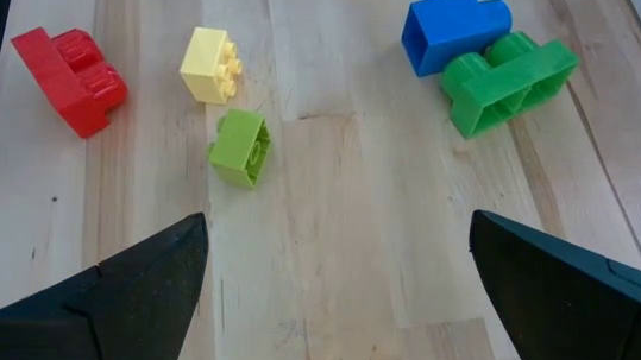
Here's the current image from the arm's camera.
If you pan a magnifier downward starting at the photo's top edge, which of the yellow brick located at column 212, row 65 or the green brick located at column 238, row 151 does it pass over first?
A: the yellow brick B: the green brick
A
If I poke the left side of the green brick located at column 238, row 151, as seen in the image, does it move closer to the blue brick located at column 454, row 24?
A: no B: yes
B
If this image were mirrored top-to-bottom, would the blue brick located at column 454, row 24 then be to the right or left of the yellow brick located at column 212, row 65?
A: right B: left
A
